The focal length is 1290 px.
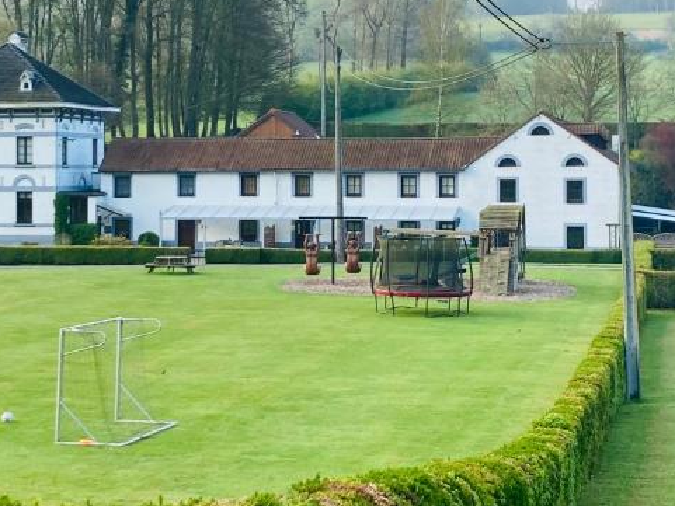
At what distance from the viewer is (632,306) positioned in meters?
25.2

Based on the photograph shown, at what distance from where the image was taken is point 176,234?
6261 cm

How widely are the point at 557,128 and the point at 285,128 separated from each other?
1806cm

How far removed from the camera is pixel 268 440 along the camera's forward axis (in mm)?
18229

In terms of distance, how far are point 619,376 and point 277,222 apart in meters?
38.7

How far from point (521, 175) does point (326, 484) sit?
5246 centimetres

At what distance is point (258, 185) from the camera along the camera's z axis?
61949 millimetres

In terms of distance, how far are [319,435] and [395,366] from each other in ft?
23.7

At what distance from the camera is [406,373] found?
24.9m

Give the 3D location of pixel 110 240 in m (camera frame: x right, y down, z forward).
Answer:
(-10.18, -0.58, 57.99)

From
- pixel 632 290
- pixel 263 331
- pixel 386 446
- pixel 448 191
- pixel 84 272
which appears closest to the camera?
pixel 386 446

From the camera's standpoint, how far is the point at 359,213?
60.6 m

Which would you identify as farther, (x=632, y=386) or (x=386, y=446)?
(x=632, y=386)

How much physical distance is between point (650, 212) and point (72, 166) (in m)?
29.1

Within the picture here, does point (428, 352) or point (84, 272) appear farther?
point (84, 272)

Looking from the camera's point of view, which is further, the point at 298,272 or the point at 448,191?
the point at 448,191

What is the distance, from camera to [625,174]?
84.0 ft

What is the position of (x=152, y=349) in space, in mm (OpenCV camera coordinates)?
(-3907, 2028, 27492)

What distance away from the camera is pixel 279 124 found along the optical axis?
72.7 meters

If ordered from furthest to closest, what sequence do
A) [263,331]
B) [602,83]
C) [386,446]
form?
[602,83], [263,331], [386,446]

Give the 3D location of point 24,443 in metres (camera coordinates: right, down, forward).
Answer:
(-4.21, 2.56, 17.64)

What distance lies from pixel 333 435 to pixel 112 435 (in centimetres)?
310

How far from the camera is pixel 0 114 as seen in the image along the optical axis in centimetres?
6120
